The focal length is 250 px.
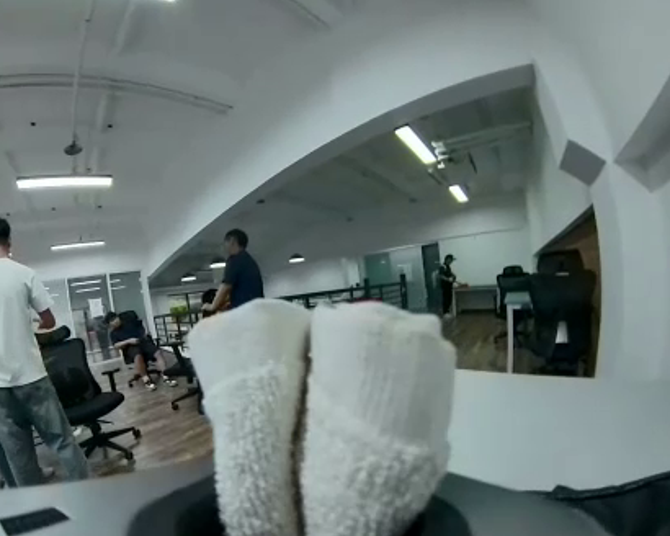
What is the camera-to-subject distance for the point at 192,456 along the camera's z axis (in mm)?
1194

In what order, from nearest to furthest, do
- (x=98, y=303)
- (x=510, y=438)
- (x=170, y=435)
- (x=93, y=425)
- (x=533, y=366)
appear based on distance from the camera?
(x=510, y=438) < (x=93, y=425) < (x=170, y=435) < (x=533, y=366) < (x=98, y=303)

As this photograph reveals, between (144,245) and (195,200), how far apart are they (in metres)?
3.638

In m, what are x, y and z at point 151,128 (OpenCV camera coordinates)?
(-2.447, -2.095, 2.800)

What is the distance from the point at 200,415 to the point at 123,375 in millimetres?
2976

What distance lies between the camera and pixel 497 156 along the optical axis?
400.1cm

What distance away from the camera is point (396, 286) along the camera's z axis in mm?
5606

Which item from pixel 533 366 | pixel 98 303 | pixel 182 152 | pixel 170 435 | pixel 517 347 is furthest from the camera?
pixel 98 303

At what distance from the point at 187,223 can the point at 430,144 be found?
3.836 metres

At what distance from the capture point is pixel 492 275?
543.2 cm

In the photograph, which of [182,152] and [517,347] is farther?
[182,152]

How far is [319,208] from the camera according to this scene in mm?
5794

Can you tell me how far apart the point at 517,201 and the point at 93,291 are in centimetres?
1026.0

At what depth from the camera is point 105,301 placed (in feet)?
15.191

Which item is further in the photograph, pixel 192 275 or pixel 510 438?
pixel 192 275

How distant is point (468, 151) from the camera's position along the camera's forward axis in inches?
135.84

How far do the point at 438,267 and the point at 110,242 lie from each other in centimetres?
816.8

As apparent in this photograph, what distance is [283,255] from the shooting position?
5657 mm

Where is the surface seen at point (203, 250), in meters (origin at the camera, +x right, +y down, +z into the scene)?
(-3.142, -0.515, 5.515)

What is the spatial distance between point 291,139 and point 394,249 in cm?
411.9

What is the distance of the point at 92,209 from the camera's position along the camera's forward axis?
164.22 inches

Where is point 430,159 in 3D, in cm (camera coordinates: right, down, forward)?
(142.9, -165.8, 362.6)

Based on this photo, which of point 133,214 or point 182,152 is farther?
point 133,214
